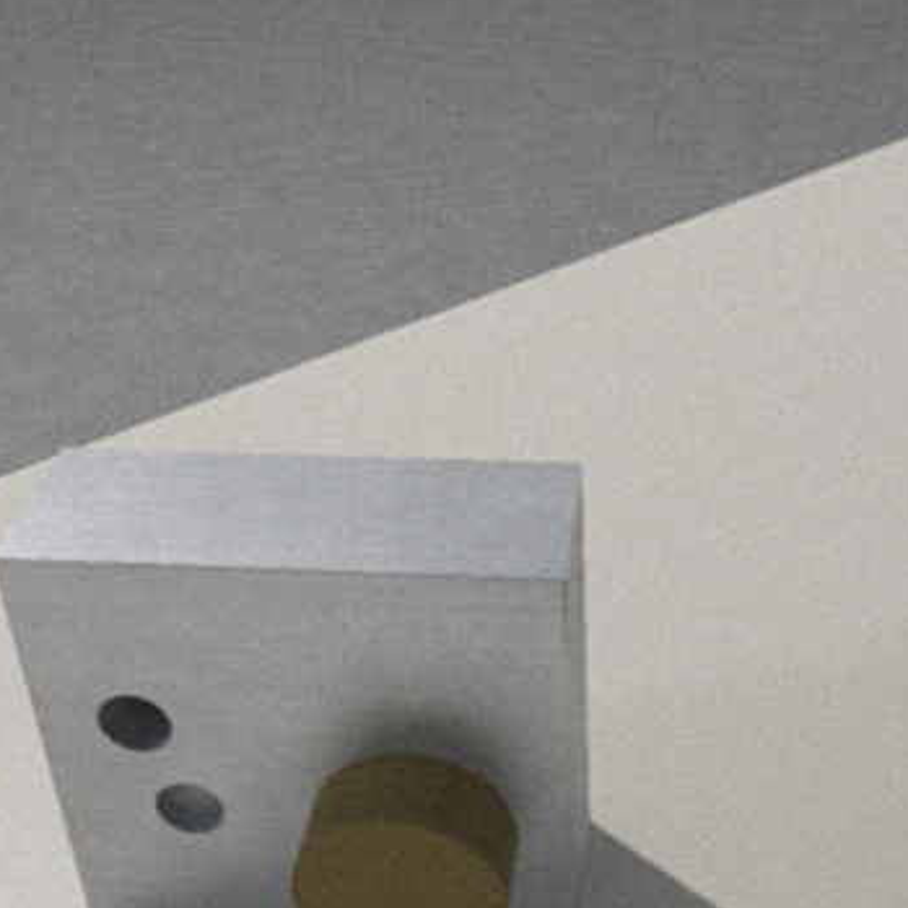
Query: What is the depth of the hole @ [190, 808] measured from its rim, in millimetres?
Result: 6 millimeters
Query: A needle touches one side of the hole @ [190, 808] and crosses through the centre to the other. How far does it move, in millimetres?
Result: 14 millimeters
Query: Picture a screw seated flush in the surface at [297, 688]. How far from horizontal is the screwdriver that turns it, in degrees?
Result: 0°
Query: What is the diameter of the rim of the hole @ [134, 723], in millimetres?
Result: 15 millimeters
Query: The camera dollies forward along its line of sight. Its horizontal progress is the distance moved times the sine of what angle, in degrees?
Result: 57°
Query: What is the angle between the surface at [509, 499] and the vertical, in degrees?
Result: 90°
